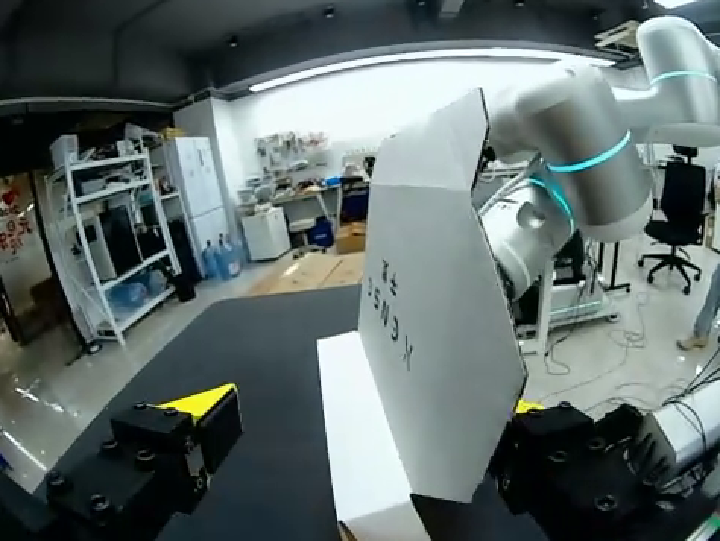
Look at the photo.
Q: Seen from the camera, which is farther off, the point at (x=524, y=47) or the point at (x=549, y=266)?
A: point at (x=524, y=47)
Q: How far off is the point at (x=579, y=300) from whoever took this picture in cm?
A: 148
Q: What distance is the point at (x=571, y=368) from the camera at in cm?
A: 131
Q: Which one's nearer, the point at (x=134, y=90) or the point at (x=309, y=14)?
A: point at (x=134, y=90)
Q: Where along the depth axis is the point at (x=416, y=64), counting from the camera in cm?
A: 424
Q: Straight-line distance, the point at (x=416, y=64) to the point at (x=134, y=90) in cm?
A: 411
